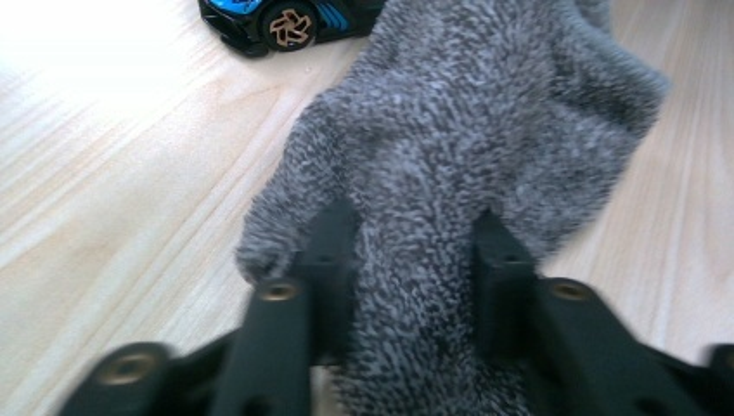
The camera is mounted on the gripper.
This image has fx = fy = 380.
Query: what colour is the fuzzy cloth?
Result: It's a mottled grey.
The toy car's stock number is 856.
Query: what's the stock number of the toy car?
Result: 856
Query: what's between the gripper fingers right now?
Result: A piece of fuzzy fabric is between the fingers.
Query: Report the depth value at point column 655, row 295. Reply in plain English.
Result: It's roughly 4.6 inches from the lens.
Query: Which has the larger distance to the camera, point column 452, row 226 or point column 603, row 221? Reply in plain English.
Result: It would be point column 603, row 221.
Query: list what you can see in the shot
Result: grey fuzzy cloth, toy car, wood-grain surface, black gripper fingers
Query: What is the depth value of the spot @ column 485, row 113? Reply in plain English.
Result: Roughly 3.3 inches.
